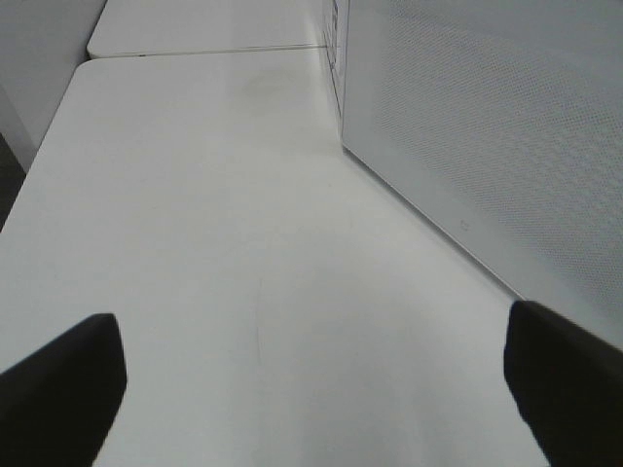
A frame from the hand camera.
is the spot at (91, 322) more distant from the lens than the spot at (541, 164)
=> No.
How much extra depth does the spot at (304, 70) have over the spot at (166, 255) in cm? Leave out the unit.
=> 22.1
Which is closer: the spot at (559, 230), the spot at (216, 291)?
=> spot at (559, 230)
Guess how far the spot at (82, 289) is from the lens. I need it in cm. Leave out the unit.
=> 44.5
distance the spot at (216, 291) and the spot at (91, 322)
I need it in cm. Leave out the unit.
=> 33.7
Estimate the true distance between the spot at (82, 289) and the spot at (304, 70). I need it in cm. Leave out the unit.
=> 42.1
